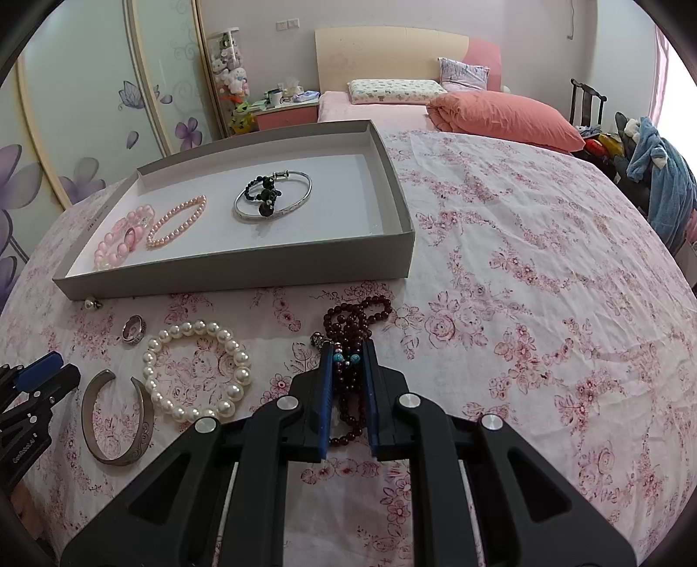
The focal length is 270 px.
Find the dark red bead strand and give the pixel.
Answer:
(354, 318)

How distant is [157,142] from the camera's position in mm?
1094

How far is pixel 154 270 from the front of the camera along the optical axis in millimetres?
136

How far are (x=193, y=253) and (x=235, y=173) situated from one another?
0.125 m

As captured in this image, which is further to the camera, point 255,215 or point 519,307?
point 255,215

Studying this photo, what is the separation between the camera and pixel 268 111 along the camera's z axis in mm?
1537

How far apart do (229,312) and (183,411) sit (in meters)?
0.065

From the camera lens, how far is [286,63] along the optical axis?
59.18 inches

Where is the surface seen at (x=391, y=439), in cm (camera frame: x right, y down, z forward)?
(1.2, 4.2, 6.3)

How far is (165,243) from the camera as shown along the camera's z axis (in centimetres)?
19.6

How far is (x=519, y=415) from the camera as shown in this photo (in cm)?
9.9

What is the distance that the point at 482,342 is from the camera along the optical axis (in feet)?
0.416

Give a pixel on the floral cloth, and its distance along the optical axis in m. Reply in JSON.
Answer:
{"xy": [522, 283], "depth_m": 0.149}

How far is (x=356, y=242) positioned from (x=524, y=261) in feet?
0.410

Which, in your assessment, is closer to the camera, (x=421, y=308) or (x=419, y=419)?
(x=419, y=419)

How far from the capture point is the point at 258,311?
148 mm

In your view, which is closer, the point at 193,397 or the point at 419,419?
the point at 419,419

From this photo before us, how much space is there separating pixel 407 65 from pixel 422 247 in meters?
2.124

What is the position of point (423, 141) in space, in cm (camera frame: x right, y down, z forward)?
(9.4, -17.8, 29.5)
